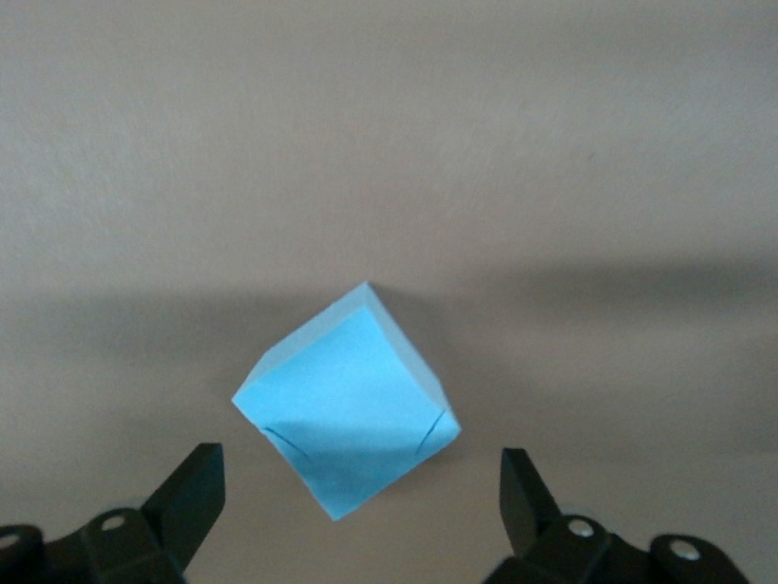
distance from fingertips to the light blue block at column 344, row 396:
1.1 inches
